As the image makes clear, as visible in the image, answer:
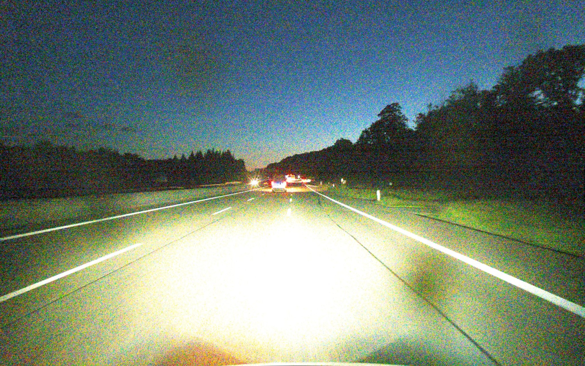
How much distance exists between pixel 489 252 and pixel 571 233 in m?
2.36

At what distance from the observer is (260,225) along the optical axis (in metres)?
18.3

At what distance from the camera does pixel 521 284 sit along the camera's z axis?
25.8 ft

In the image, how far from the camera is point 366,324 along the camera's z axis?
5.56 meters

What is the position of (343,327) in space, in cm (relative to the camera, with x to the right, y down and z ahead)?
(51, 154, 540)

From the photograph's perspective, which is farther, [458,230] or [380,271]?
[458,230]

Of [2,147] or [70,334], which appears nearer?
[70,334]

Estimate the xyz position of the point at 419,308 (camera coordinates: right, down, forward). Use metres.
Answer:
(1.54, 1.55, 6.23)

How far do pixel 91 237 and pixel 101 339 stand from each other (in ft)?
31.4

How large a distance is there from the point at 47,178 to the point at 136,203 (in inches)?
1651

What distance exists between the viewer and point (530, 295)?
708 cm

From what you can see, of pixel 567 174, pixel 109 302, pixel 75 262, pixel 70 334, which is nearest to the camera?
pixel 70 334

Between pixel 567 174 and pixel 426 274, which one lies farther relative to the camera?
pixel 567 174

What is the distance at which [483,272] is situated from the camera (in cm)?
897

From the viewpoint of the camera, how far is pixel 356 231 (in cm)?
1617

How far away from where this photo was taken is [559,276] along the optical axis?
8705 millimetres

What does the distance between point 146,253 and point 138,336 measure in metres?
5.99

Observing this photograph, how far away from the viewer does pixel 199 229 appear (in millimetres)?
16119

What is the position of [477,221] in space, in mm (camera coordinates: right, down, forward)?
(7250, 1582, 19747)

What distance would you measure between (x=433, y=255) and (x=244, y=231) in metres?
6.95

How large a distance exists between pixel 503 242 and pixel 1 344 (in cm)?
1228

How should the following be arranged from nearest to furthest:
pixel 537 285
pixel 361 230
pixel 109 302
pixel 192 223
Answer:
pixel 109 302 < pixel 537 285 < pixel 361 230 < pixel 192 223

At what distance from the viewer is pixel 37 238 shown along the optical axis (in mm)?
13120
